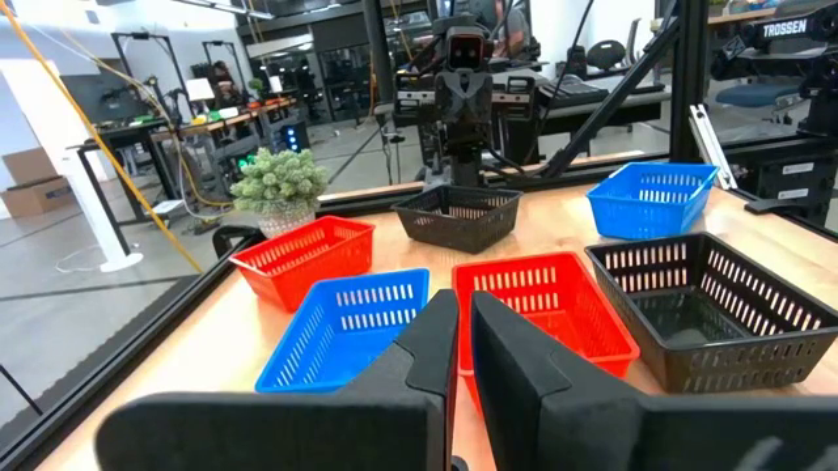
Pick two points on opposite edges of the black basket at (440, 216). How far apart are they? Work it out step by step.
Real size ≈ 16.4 cm
Edge pixels: (398, 215), (515, 223)
Apparent size = √((515 − 398)² + (223 − 215)²) = 117 px
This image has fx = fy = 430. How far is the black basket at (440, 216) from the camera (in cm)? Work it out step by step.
Depth = focal length × real size / apparent size = 430 × 16.4 / 117 = 60.3 cm
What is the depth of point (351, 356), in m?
0.38
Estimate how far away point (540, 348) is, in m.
0.07
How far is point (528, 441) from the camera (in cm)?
6.3
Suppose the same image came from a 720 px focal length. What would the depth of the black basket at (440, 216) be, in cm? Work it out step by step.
Depth = focal length × real size / apparent size = 720 × 16.4 / 117 = 100.9 cm
